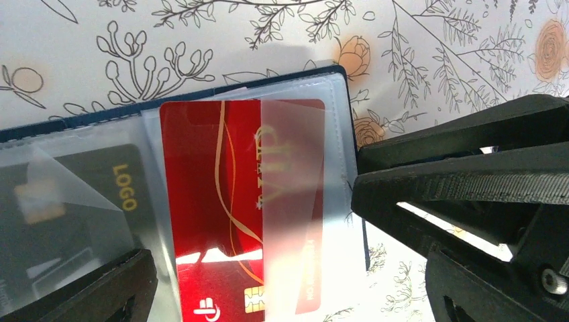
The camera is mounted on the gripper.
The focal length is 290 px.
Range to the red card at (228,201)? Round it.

10 cm

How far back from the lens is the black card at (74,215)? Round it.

9 cm

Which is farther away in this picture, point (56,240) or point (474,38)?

point (474,38)

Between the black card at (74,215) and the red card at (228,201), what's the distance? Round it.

5 cm

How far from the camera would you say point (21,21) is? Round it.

8 cm

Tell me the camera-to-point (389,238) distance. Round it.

16 cm

